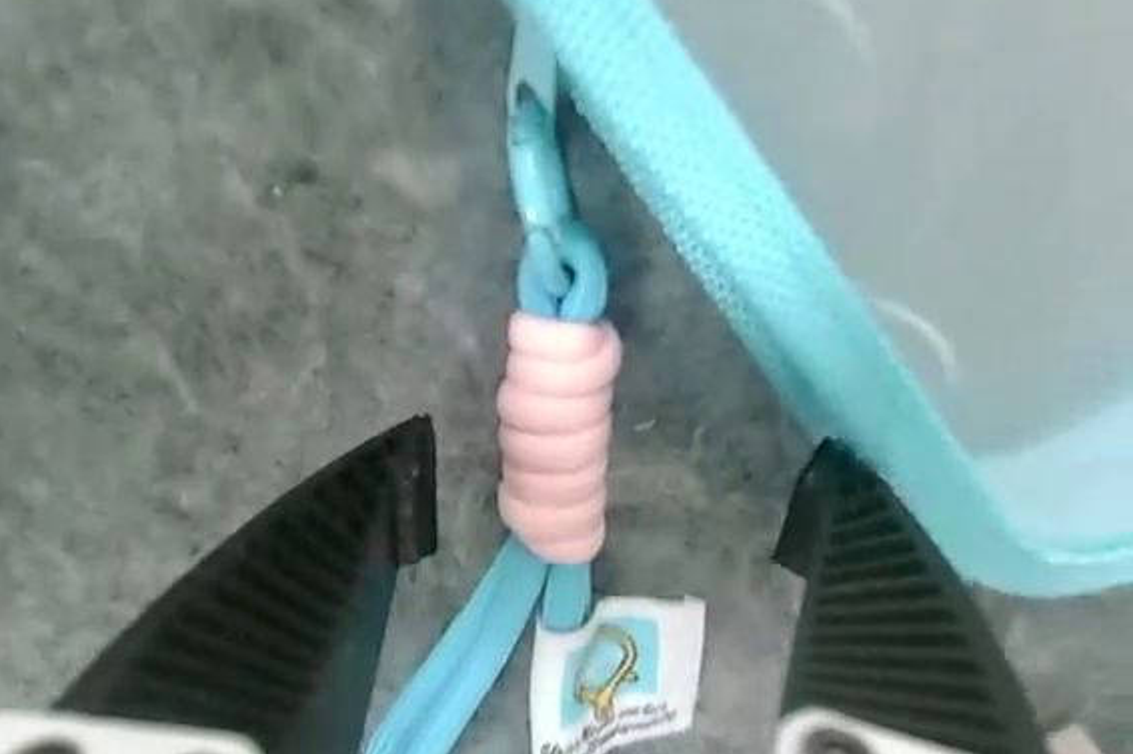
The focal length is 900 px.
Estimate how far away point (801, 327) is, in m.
0.110
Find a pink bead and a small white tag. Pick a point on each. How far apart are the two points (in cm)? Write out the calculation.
Pink bead: pixel (557, 435), depth ≈ 12.1 cm
Small white tag: pixel (611, 679), depth ≈ 14.9 cm
Offset across the image ≈ 4.5 cm
Depth offset = 14.9 − 12.1 = 2.8 cm
Straight-line distance = √(offset across the image² + depth offset²) = √(4.5² + 2.8²) = 5.3 cm
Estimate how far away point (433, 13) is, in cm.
10.9
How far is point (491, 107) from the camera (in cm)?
11.3
